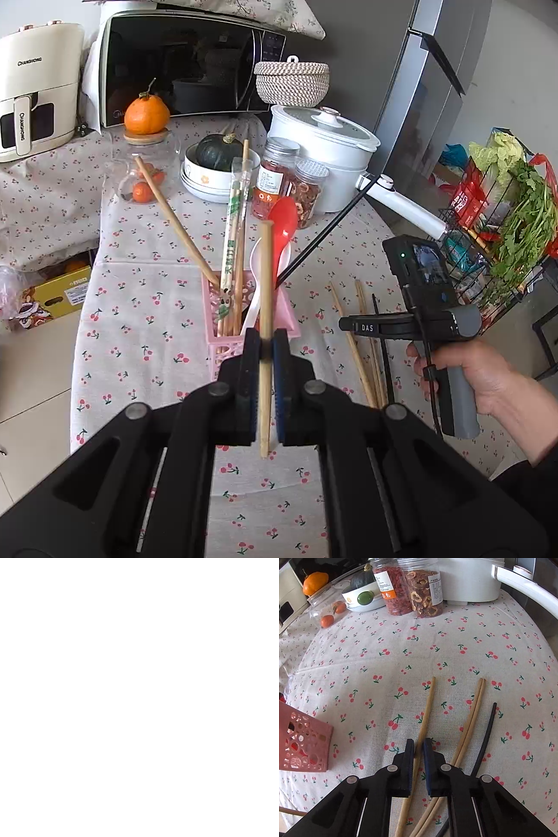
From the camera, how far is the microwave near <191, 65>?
0.402 m.
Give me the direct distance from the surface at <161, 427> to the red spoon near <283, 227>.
0.186 m.
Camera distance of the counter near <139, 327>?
0.281 m.
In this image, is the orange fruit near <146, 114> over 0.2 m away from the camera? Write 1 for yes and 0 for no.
1
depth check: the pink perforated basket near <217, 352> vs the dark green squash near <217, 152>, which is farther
The dark green squash.
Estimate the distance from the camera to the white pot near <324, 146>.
0.411 m.
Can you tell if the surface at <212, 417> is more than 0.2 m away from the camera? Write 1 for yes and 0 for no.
0
